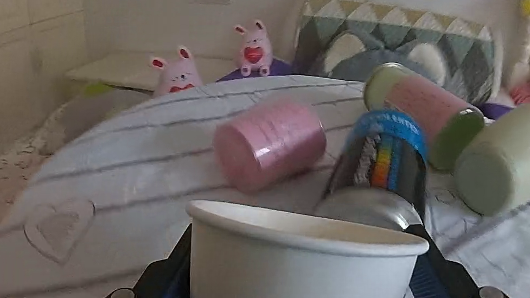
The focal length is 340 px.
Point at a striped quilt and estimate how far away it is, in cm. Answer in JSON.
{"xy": [136, 163], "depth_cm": 26.9}
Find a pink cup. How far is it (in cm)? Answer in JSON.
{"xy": [270, 145], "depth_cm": 23.3}
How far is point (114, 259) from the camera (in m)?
0.17
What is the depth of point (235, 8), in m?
1.35
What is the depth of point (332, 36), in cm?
105.8
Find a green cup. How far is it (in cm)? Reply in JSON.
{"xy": [508, 159], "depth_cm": 21.1}
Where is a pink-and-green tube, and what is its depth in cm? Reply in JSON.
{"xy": [423, 103], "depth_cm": 29.2}
